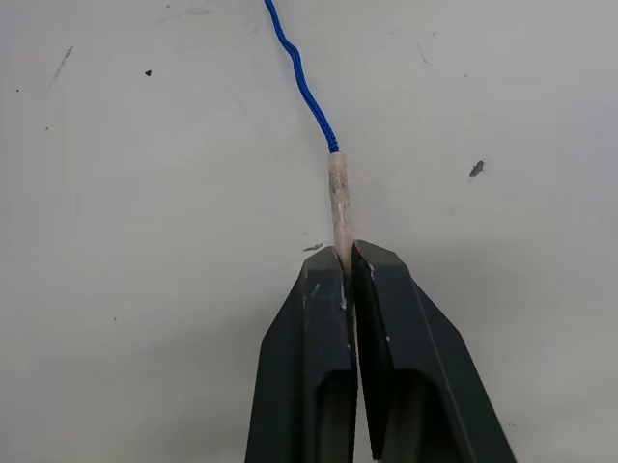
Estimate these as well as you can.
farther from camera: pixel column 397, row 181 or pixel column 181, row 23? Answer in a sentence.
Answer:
Pixel column 181, row 23 sits farther back.
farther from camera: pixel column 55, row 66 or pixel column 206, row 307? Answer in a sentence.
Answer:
Pixel column 55, row 66 sits farther back.
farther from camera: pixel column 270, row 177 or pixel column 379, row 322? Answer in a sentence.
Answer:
Pixel column 270, row 177 sits farther back.
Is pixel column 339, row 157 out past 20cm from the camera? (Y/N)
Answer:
N.
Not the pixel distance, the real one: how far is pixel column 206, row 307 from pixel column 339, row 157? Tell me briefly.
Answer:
Just about 6.0cm.
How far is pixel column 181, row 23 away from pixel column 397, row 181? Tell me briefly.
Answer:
Somewhere around 10.3cm.
